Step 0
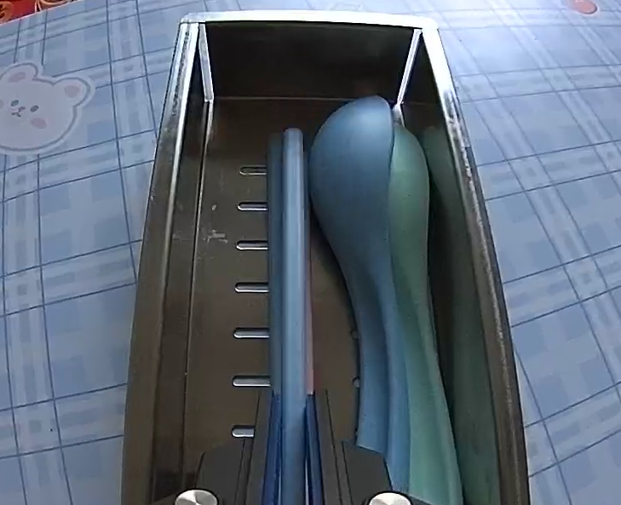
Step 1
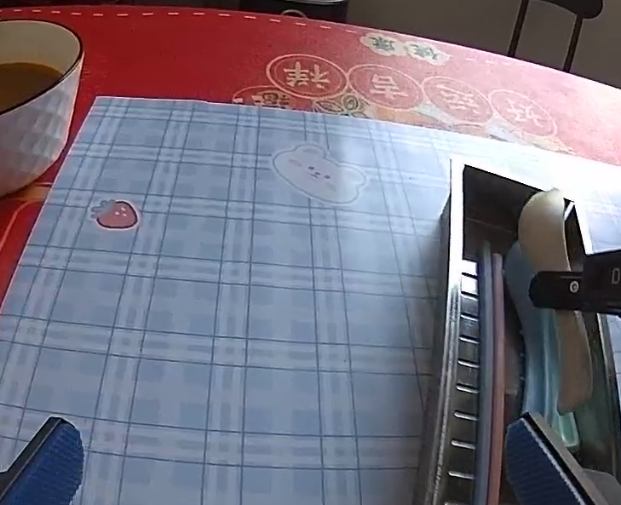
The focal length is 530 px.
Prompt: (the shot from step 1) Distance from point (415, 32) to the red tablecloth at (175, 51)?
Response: I get 96.4 cm.

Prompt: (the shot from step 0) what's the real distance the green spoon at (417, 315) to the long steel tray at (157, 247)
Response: I'd say 8.0 cm.

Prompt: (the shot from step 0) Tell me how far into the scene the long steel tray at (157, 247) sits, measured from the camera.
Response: Its depth is about 13.4 cm.

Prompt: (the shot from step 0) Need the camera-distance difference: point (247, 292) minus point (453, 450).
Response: Looks like 3.1 cm.

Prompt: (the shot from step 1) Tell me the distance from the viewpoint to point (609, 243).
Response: Approximately 36.2 cm.

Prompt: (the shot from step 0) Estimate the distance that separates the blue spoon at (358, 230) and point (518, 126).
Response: Straight line: 10.7 cm.

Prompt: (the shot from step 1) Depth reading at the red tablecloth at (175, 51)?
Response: 45.0 cm.

